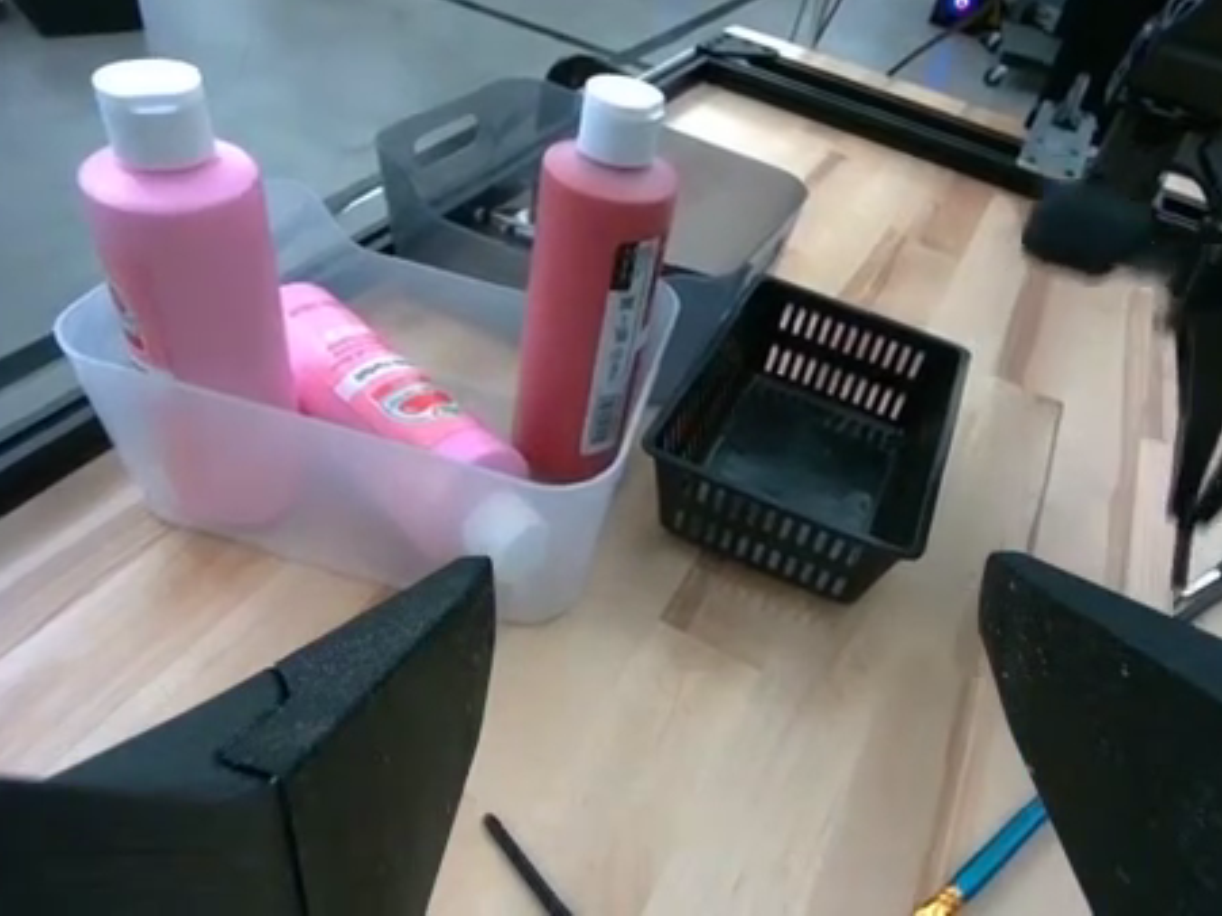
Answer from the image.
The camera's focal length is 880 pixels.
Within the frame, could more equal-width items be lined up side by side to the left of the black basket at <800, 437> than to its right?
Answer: yes
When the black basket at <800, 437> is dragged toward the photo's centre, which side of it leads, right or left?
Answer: left
